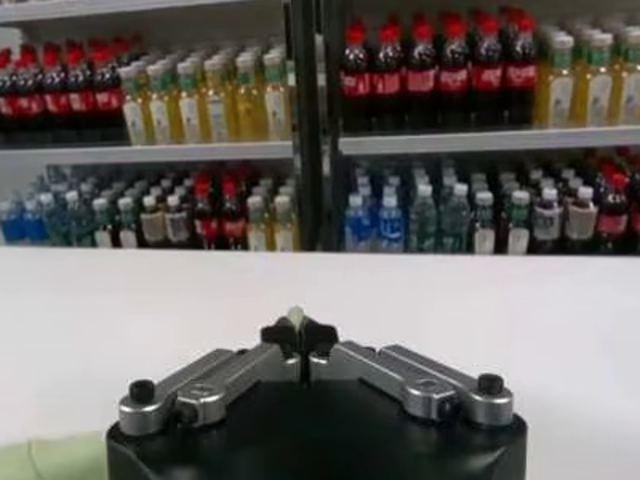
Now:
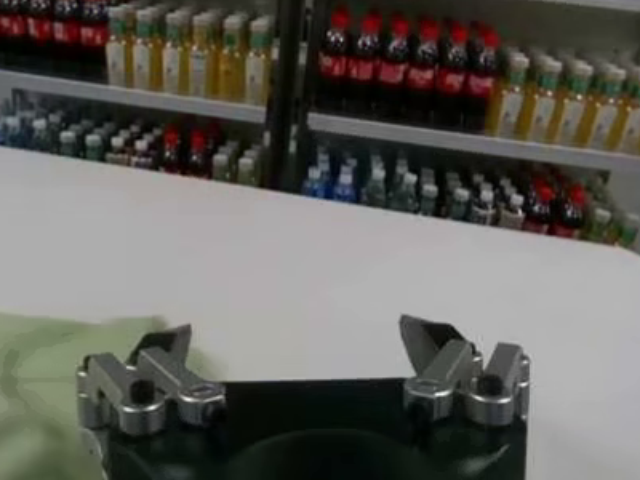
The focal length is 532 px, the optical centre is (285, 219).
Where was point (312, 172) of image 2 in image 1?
[353, 198]
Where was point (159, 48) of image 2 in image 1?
[175, 100]
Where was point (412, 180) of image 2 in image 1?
[462, 190]
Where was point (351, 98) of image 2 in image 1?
[381, 115]
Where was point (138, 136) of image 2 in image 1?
[169, 191]
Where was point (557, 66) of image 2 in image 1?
[607, 38]
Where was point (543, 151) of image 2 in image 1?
[607, 134]
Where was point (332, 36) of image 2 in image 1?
[350, 53]
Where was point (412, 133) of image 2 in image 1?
[453, 140]
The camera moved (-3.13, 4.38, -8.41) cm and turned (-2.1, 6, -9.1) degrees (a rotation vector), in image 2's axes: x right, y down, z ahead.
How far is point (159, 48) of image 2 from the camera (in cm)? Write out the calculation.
In image 1: (175, 100)
Lens distortion: small
Without the rotation = (175, 100) rotated by (2.1, -6, 9.1) degrees = (137, 55)
Parallax in x = 137 − 159 = -22 px
Pixels from centre = 137 − 285 = -148 px
Depth = (focal length × move right − pixels from centre × move ahead) ÷ parallax = (532 × (-3.13) − (-148) × (-8.41)) ÷ (-22) = (-1665.16 − 1244.68) ÷ (-22) = -2909.84 ÷ (-22) = 132.3 cm
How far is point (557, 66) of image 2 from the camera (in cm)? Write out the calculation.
In image 1: (607, 38)
Lens distortion: small
Without the rotation = (607, 38) rotated by (2.1, -6, 9.1) degrees = (563, 74)
Parallax in y = 74 − 66 = 8 px, too small to triangulate
Estimated depth ≈ 122.8 cm
